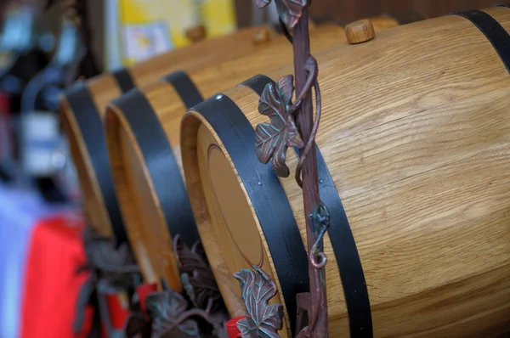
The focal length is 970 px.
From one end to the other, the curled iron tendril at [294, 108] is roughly 91 mm.
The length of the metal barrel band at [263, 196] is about 198 mm.
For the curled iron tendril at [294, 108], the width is 21 mm.
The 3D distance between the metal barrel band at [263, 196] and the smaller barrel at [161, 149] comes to 233 mm.
